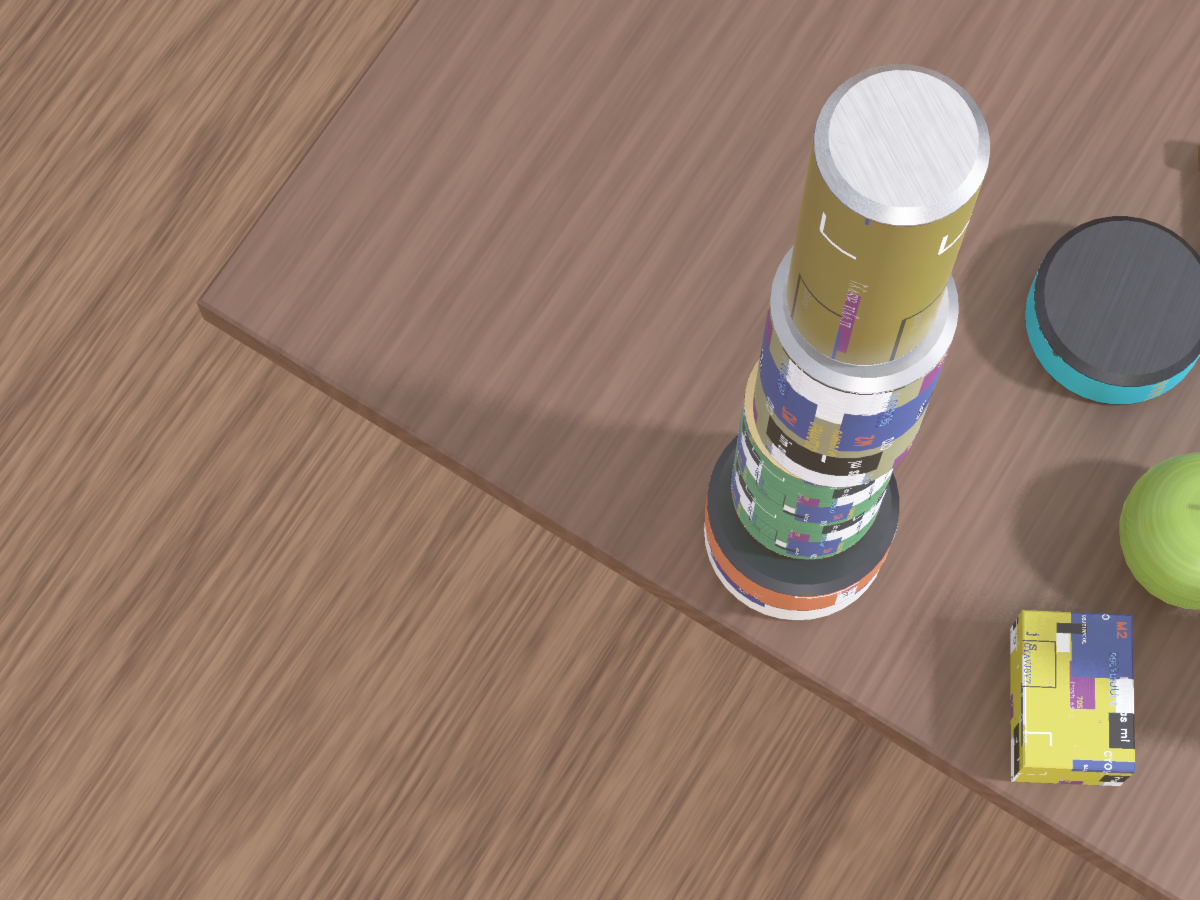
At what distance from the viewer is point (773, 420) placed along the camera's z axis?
96.8 cm

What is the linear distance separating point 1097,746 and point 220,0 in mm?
1160

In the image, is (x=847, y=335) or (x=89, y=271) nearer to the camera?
(x=847, y=335)

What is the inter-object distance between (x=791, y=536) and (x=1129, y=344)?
211 mm

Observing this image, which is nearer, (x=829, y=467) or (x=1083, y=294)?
(x=829, y=467)

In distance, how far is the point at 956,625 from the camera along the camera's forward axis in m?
1.184

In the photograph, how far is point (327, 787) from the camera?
1.853 metres

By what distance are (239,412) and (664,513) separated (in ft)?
2.624

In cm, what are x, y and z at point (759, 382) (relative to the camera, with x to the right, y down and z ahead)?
(6.0, -2.5, 96.9)

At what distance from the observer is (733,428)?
1.213 m

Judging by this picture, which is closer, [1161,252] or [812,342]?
[812,342]

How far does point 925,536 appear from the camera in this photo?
3.927ft

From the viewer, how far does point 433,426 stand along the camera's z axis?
1.214m

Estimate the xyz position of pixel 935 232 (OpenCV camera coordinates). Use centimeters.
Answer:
(10.1, -6.6, 77.6)

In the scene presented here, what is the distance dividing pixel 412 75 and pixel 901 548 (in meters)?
0.336

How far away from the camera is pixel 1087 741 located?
1.130 meters

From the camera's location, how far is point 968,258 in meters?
1.239
